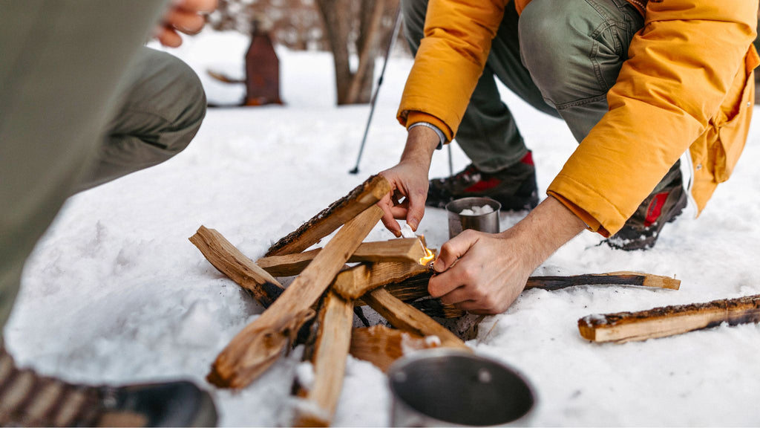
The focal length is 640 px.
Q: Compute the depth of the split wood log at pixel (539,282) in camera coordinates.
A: Estimated at 72.1 cm.
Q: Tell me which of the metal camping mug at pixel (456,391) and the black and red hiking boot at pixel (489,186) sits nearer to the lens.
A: The metal camping mug is closest.
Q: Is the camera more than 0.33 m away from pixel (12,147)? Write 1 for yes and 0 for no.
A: 1
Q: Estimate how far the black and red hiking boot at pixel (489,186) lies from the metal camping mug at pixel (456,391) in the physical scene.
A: Around 62.8 cm, point to point.
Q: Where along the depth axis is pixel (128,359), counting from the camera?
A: Estimated at 55.8 cm.
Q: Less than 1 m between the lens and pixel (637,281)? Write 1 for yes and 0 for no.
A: 1
